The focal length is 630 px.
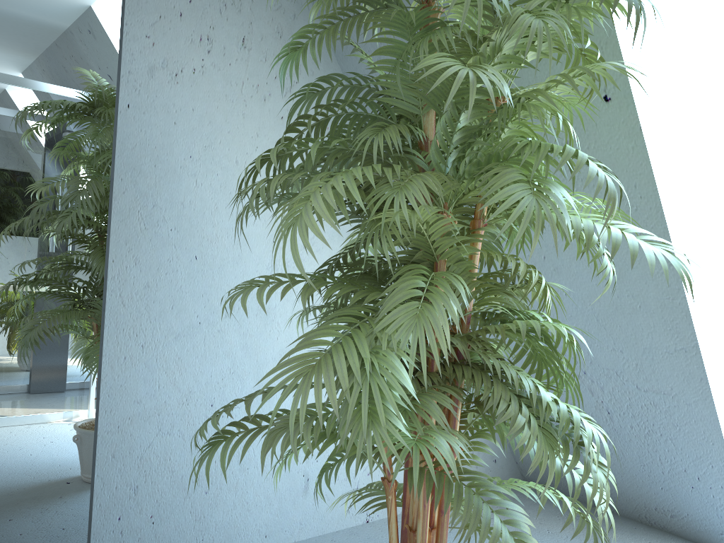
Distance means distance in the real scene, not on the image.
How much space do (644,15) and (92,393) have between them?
1.79 metres

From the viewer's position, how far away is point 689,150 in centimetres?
199

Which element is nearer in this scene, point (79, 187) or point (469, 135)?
point (469, 135)

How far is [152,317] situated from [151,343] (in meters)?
0.09

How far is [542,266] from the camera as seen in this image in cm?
237

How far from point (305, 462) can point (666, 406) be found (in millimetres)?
1387

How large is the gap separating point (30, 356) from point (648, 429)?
2.24m

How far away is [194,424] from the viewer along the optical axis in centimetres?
216

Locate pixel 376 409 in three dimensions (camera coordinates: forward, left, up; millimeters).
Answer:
(995, -23, -219)

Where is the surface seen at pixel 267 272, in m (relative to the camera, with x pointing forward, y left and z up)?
(2.32, 0.35, 0.00)

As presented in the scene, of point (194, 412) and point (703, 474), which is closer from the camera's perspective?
point (194, 412)

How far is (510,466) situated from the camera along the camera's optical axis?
10.8 ft

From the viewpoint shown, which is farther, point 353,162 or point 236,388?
point 236,388

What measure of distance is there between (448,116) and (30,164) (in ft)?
4.15

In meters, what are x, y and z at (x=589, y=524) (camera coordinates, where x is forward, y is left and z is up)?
(1.49, -0.54, -0.60)

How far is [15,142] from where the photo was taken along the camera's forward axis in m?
1.80

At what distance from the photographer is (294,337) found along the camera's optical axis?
2.40m

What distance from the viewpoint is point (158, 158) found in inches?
80.5

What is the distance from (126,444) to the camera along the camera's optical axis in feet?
6.60

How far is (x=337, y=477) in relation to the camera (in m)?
2.56

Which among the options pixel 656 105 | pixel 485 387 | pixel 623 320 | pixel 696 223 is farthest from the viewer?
pixel 623 320

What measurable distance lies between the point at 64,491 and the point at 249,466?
0.63m

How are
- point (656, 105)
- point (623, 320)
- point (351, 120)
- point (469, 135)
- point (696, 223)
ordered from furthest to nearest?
point (623, 320) > point (696, 223) > point (656, 105) > point (351, 120) > point (469, 135)
